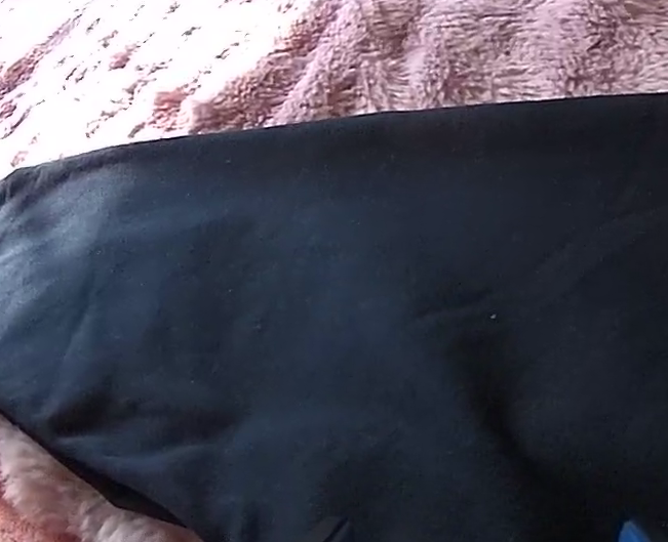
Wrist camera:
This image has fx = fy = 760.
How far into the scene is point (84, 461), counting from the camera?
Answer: 26.6 cm.
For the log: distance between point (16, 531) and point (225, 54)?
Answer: 31.2 cm.
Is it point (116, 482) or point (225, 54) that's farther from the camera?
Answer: Point (225, 54).
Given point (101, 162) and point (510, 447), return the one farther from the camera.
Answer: Point (101, 162).
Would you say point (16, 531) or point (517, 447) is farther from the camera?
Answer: Point (16, 531).
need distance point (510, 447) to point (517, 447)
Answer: 0.2 cm.
